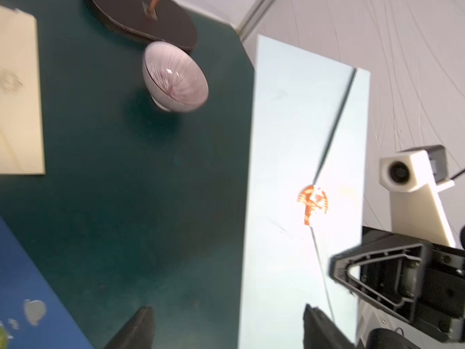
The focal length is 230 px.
To aim at the orange wax seal at (313, 203), where should the TCP go, across and up or down, in millimetres? A rough figure will do. Answer: 59 right and 6 up
Along the gripper's forward direction, how far do the fingertips have left to the orange wax seal at (313, 203), in millimetres? A rough figure will do. Number only. Answer: 80
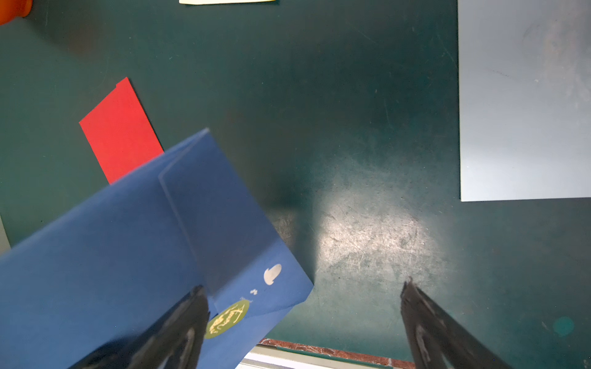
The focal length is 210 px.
To aim at the round green-gold seal at (227, 319), where should the TCP go, across and up or down, in millimetres? A rough figure will do. Answer: 47 left and 43 down
Along the gripper's forward direction, how far do the fingertips have left to the round green-gold seal at (227, 319), in millimetres? A rough figure will do. Number only. Answer: 18
